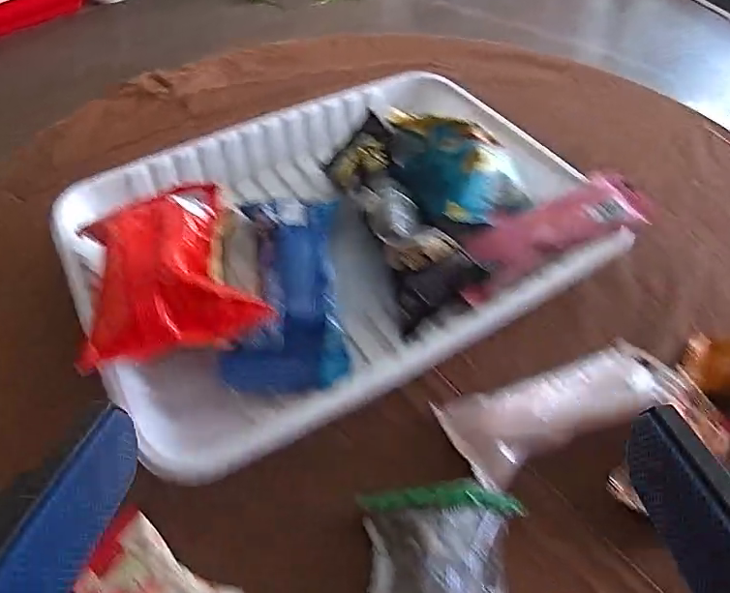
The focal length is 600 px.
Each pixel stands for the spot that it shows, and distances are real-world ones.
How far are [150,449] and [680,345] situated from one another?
27.4cm

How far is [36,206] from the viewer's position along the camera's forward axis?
36.5cm

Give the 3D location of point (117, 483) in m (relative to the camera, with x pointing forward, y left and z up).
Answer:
(0.097, 0.044, -0.034)

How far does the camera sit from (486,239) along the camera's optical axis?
1.048 ft

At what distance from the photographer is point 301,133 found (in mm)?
387

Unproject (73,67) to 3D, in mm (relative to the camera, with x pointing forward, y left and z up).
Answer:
(1491, 855, 645)

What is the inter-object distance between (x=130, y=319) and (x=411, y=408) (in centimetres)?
13.3

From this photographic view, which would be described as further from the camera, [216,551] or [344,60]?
[344,60]

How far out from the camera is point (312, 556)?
23.0 centimetres

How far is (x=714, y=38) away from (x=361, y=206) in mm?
2187

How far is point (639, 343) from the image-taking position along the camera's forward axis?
0.301 meters

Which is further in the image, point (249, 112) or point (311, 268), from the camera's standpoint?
point (249, 112)

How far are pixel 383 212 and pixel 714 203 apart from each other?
253 millimetres

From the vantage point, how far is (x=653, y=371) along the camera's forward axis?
27.7cm

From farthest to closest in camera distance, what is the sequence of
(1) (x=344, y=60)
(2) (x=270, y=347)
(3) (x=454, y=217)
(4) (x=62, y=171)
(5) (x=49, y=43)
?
(5) (x=49, y=43) → (1) (x=344, y=60) → (4) (x=62, y=171) → (3) (x=454, y=217) → (2) (x=270, y=347)

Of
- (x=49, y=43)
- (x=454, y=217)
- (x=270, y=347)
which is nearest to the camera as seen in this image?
(x=270, y=347)

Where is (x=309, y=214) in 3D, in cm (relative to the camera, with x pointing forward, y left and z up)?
(33.3, 3.1, 4.6)

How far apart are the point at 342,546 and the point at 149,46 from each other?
1.678 m

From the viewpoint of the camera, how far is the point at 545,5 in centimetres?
184.1

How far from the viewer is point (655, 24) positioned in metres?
1.835

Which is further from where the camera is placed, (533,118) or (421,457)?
(533,118)

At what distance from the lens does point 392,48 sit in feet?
1.680

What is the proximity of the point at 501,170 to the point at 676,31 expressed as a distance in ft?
6.618
